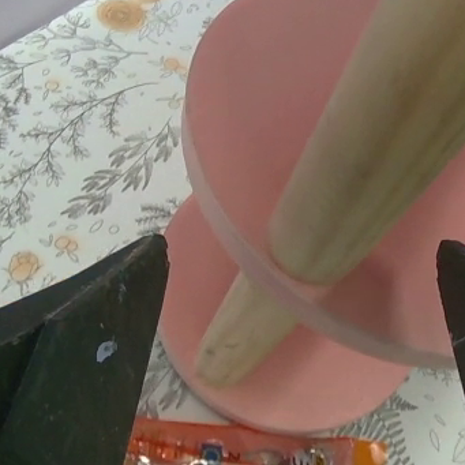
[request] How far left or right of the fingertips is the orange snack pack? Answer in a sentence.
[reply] Seen from the wrist camera, the orange snack pack is offset from the fingertips by 0.062 meters left.
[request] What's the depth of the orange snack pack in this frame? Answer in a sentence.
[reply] The orange snack pack lies at roughly 0.271 meters from the camera.
